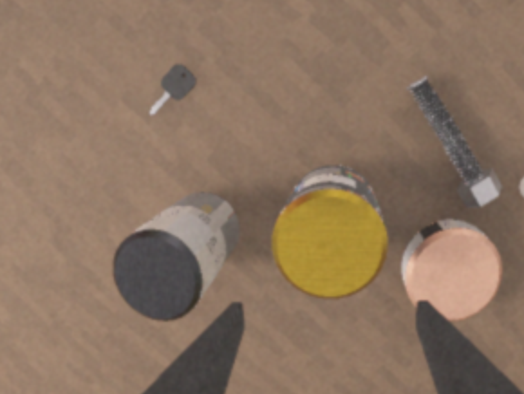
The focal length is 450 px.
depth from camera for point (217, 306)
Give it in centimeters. roughly 42.3 cm
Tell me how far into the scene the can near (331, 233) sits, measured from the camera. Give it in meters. roughly 0.275 m
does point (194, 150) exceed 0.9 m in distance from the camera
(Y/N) N
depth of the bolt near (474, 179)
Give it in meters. roughly 0.334 m
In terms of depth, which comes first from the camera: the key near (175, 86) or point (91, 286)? the key near (175, 86)
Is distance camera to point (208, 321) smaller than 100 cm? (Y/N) Y
